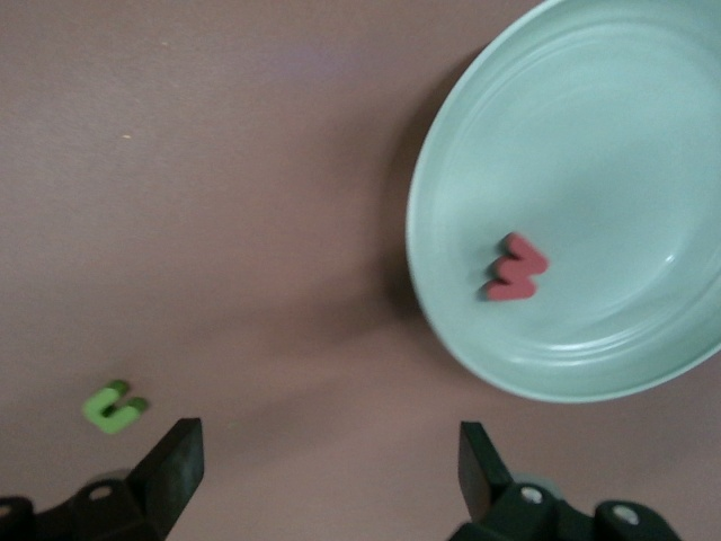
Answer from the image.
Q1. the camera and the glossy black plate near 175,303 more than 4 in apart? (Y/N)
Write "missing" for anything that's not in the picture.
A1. missing

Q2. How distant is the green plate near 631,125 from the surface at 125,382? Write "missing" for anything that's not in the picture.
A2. Roughly 11 in in a straight line.

